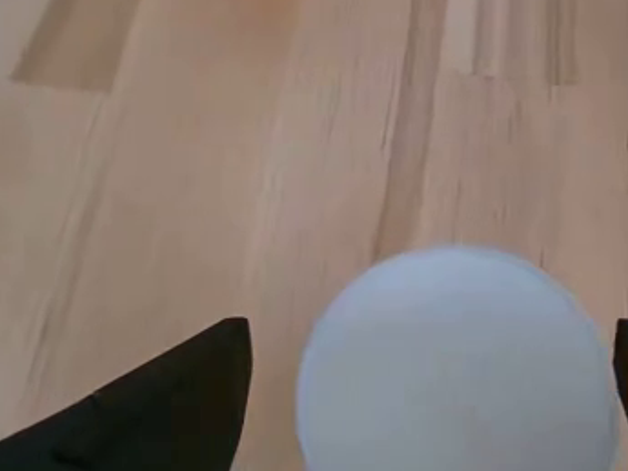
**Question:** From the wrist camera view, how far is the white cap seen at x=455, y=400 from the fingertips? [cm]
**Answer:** 3 cm.

